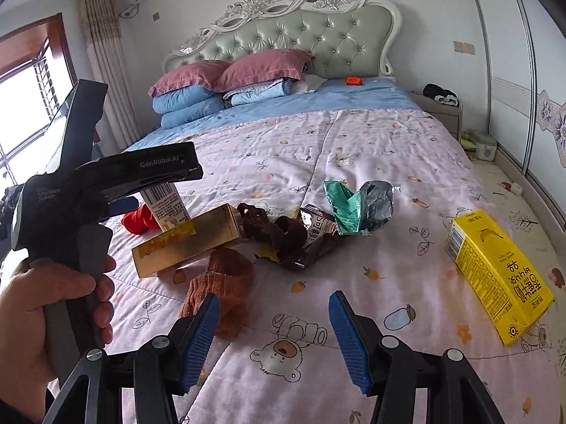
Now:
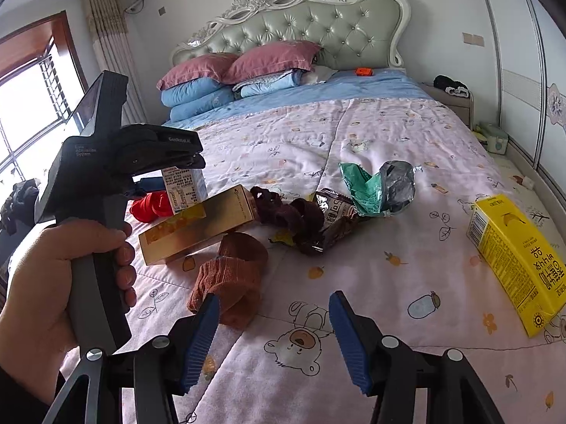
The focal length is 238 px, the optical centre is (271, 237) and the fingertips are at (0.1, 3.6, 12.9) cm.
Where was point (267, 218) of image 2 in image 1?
[253, 234]
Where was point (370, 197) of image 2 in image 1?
[351, 214]
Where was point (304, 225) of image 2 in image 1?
[287, 242]
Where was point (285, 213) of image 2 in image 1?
[269, 231]
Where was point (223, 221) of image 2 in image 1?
[212, 237]
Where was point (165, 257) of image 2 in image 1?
[157, 270]
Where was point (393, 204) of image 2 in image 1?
[372, 221]
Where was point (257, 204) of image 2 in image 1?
[243, 221]
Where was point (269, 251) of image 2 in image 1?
[255, 266]
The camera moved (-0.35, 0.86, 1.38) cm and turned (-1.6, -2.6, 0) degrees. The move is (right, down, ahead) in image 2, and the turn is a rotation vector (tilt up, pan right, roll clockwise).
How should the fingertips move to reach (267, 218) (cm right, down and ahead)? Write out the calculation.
Match in image 1: (253, 234)
Lens distortion: small
Without the rotation = (253, 234) rotated by (1.6, 2.6, 0) degrees = (264, 227)
Shift in y = 227 − 218 = 9 px, too small to triangulate
Depth ≈ 22.5 cm
Right of the camera = (x − centre x) × depth / focal length = (267 − 271) × 22.5 / 238 = -0.4 cm
Down from the camera = (y − centre y) × depth / focal length = (218 − 237) × 22.5 / 238 = -1.8 cm
From the fingertips = (right, down, depth) − fingertips = (-0.4, -1.8, 22.5) − (0.1, 3.6, 12.9) = (-0.5, -5.4, 9.6) cm
Between the fingers? no
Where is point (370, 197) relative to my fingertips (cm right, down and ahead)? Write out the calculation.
Match in image 1: (351, 214)
Lens distortion: too large to triangulate
Depth ≈ 21.1 cm
Right of the camera ≈ 9.4 cm
Down from the camera ≈ -3.8 cm
From the fingertips = (right, down, depth) − fingertips = (9.4, -3.8, 21.1) − (0.1, 3.6, 12.9) = (9.3, -7.4, 8.2) cm
Between the fingers? no
